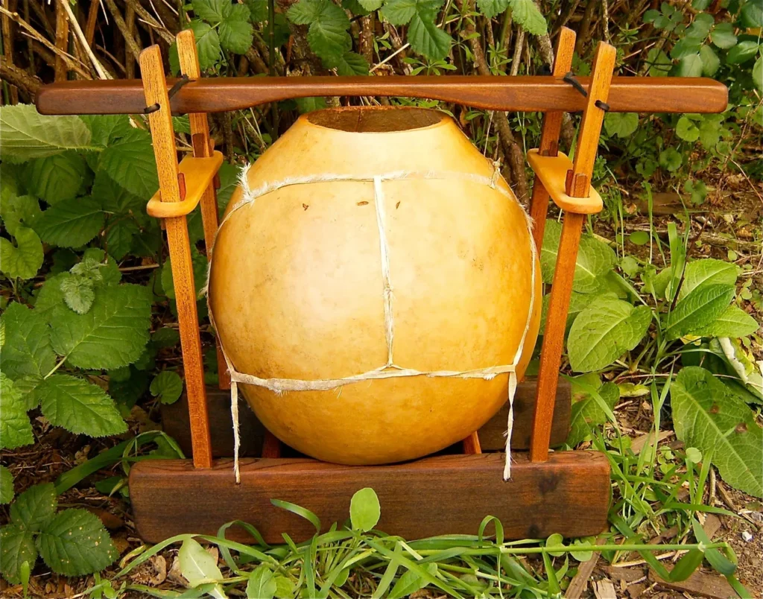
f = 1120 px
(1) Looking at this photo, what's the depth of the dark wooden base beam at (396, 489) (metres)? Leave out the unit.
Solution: 1.014
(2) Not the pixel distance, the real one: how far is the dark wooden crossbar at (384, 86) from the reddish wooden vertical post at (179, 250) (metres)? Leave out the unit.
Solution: 0.220
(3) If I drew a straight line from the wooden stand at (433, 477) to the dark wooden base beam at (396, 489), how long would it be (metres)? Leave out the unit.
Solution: 0.034
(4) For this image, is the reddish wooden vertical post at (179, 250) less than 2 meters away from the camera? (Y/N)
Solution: Y
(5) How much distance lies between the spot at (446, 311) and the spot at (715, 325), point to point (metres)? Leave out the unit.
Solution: 0.436
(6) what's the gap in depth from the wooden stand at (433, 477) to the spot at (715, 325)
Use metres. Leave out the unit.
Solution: 0.214
